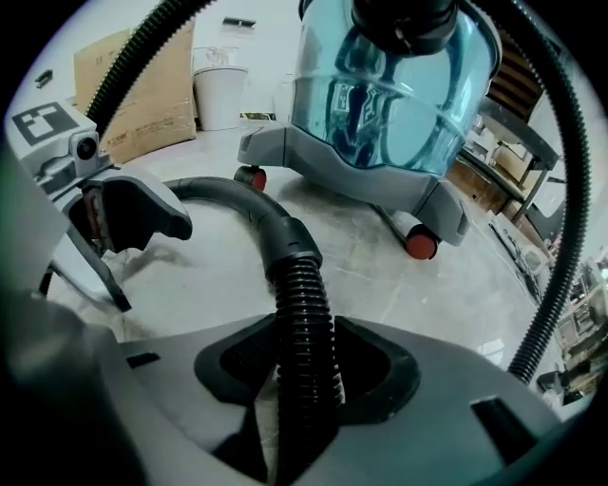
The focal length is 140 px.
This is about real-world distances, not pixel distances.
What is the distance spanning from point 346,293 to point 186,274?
16.3cm

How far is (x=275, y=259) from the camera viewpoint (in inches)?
4.45

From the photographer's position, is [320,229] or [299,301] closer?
[299,301]

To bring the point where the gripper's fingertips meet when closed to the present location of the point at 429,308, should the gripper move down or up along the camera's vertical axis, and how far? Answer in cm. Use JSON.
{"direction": "down", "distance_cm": 2.7}

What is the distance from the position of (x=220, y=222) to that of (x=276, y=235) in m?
0.100

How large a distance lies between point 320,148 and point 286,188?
108 millimetres

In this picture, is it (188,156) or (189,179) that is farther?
(188,156)

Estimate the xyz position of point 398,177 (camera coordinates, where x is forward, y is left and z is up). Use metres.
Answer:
(0.133, -0.101, 0.074)

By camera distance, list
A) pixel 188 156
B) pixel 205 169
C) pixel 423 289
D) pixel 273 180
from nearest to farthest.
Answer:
1. pixel 423 289
2. pixel 273 180
3. pixel 205 169
4. pixel 188 156

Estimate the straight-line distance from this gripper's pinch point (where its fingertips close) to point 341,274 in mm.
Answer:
66

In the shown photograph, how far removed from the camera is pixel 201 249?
0.464ft

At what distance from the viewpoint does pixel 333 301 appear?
0.130 metres

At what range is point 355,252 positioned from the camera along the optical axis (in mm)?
170

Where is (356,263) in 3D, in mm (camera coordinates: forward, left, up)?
(161, -59, -22)

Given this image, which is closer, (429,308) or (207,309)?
(207,309)

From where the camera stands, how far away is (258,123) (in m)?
1.000

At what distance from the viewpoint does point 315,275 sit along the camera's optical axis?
0.353 ft

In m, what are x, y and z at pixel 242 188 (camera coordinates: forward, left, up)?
(0.155, 0.075, 0.067)

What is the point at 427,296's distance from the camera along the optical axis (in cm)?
14.8

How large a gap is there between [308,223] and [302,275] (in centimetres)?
10.0

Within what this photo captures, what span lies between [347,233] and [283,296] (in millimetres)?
124

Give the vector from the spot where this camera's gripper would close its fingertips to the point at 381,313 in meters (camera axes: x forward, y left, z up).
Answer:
(0.021, -0.083, -0.017)

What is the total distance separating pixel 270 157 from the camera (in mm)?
171

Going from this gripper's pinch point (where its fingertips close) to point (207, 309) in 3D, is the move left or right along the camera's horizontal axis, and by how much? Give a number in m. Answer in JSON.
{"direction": "left", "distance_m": 0.077}

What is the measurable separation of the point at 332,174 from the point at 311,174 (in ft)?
0.093

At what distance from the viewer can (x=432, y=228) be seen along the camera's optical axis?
5.47 inches

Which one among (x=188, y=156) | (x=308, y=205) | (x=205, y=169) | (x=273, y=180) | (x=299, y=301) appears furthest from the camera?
(x=188, y=156)
